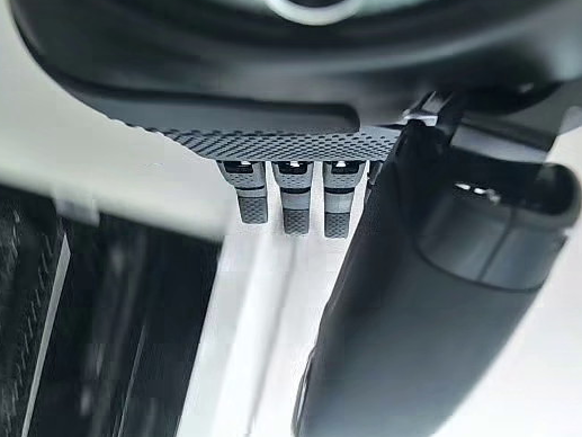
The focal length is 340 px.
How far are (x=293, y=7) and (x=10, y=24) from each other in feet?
1.828

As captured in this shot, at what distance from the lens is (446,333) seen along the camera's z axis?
0.188ft

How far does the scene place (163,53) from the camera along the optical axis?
53 mm

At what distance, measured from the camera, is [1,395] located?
0.435 m

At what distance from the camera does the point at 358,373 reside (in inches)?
2.63

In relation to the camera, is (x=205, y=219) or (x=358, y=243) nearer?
(x=358, y=243)

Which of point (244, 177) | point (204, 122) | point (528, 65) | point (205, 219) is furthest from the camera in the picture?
point (205, 219)

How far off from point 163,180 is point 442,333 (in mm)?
393

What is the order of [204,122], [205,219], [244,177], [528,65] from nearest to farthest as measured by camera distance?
[528,65] → [204,122] → [244,177] → [205,219]

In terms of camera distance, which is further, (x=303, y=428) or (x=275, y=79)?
(x=303, y=428)

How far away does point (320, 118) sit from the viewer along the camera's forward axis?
0.209 feet

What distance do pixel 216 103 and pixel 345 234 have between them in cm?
14.5

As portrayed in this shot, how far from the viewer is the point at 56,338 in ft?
1.404

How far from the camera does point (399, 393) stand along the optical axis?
0.221ft

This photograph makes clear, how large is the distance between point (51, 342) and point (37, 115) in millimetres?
268

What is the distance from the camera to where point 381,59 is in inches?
1.89

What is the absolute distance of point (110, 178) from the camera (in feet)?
1.376

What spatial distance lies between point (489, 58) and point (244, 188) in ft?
0.427

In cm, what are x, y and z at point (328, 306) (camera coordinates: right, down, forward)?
(0.8, 1.9, 7.2)

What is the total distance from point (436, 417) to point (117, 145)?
0.435 m

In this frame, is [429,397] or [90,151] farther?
[90,151]

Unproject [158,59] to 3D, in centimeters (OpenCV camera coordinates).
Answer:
(-1.9, -2.4, 5.4)

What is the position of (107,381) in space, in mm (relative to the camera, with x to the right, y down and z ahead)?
(-210, 188, 411)
